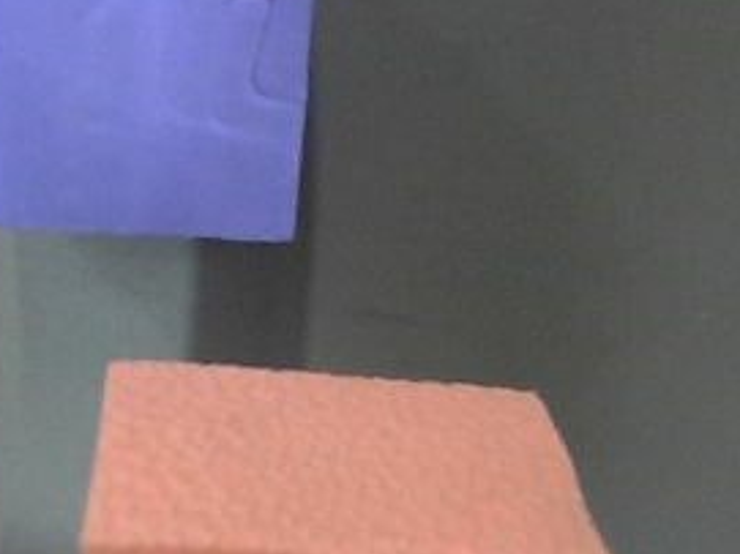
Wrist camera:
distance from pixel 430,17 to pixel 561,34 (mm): 28
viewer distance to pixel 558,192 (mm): 279
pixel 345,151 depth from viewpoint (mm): 274
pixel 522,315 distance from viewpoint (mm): 284
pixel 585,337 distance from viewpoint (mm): 286
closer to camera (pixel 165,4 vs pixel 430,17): pixel 165,4
